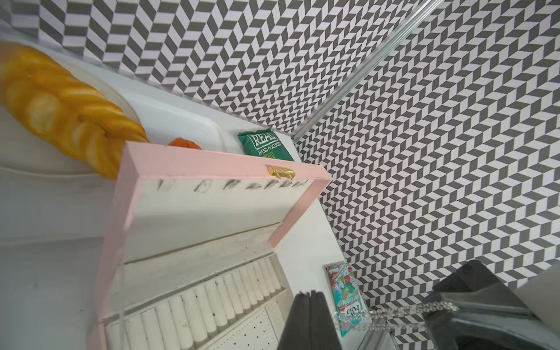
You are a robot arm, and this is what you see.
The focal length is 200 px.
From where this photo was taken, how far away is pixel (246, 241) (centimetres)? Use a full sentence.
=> Pixel (246, 241) lies at roughly 33.2 centimetres from the camera.
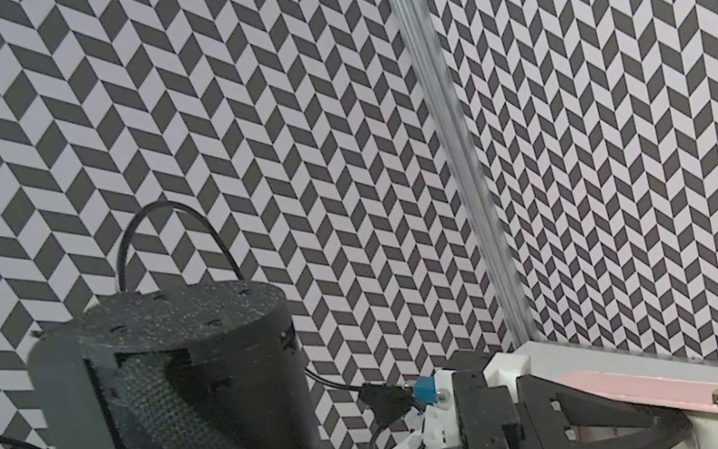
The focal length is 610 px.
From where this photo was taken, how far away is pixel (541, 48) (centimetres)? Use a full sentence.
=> Pixel (541, 48) lies at roughly 71.8 centimetres from the camera.
